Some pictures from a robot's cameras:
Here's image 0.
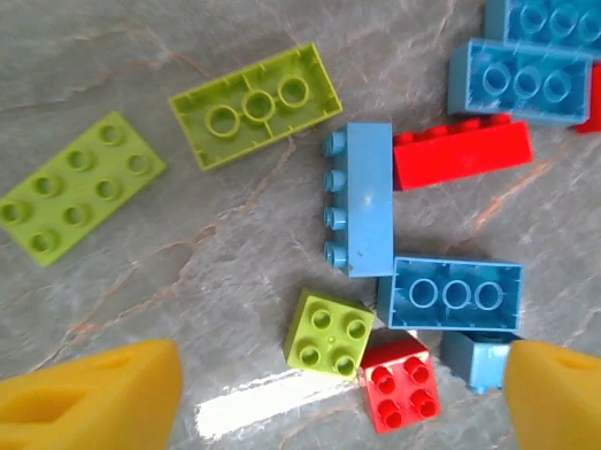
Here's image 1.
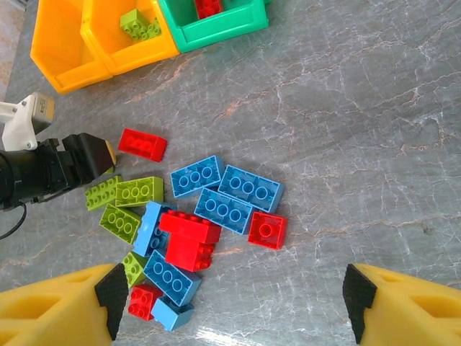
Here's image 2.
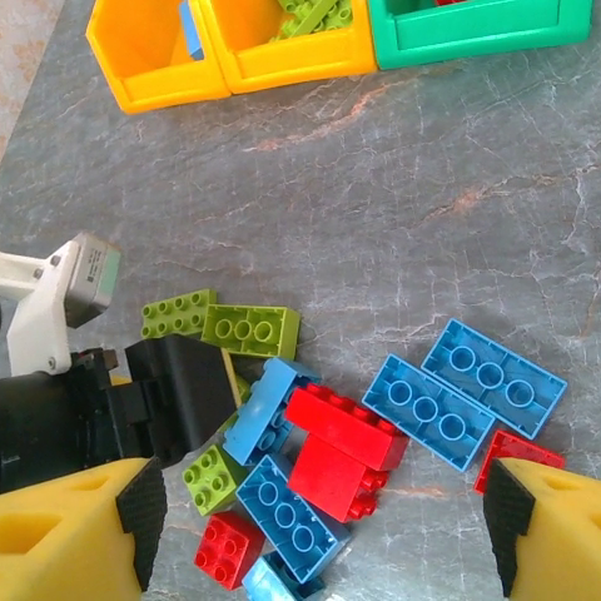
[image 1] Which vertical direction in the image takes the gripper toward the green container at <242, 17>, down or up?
up
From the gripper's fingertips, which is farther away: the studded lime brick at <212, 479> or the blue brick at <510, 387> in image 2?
studded lime brick
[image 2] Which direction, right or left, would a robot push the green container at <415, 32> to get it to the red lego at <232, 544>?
left
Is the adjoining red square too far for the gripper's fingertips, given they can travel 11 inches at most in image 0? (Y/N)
N
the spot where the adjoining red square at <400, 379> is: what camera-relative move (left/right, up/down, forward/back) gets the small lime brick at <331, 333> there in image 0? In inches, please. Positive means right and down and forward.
(+1.2, +0.9, +0.3)
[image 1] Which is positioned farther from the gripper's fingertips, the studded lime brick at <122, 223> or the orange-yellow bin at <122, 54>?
orange-yellow bin
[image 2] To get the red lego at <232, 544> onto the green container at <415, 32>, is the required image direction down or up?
up
